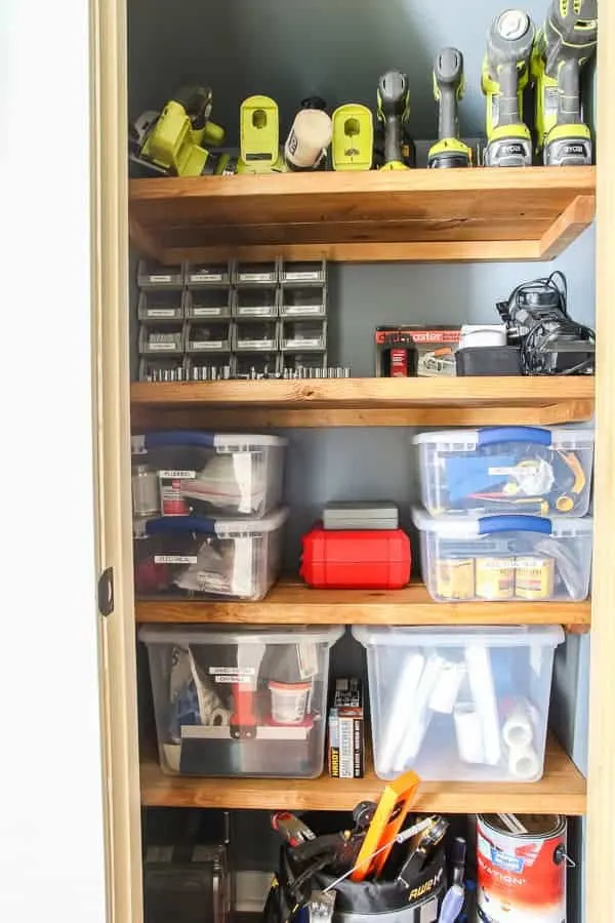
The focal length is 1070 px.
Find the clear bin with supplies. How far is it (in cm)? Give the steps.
Location: (459, 699)
Endpoints: (371, 695), (547, 704)
Apparent size = √((547 − 371)² + (704 − 695)²) = 176 px
Actual size ≈ 32.1 cm
Depth = focal length × actual size / apparent size = 1070 × 32.1 / 176 = 195.2 cm
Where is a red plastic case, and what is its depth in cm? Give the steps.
Location: (356, 559)
Endpoints: (302, 558), (410, 560)
Apparent size = √((410 − 302)² + (560 − 558)²) = 108 px
Actual size ≈ 20.0 cm
Depth = focal length × actual size / apparent size = 1070 × 20.0 / 108 = 198.1 cm
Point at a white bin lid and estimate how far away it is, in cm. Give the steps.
Location: (460, 635)
Endpoints: (354, 635), (563, 635)
Apparent size = 563 − 354 = 209 px
Actual size ≈ 38.0 cm
Depth = focal length × actual size / apparent size = 1070 × 38.0 / 209 = 194.5 cm
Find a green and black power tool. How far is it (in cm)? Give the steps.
Location: (508, 89)
Endpoints: (506, 165), (510, 9)
Apparent size = √((510 − 506)² + (165 − 9)²) = 156 px
Actual size ≈ 27.4 cm
Depth = focal length × actual size / apparent size = 1070 × 27.4 / 156 = 187.9 cm
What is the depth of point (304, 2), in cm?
192.5
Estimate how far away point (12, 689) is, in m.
1.520
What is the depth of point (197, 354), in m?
2.011
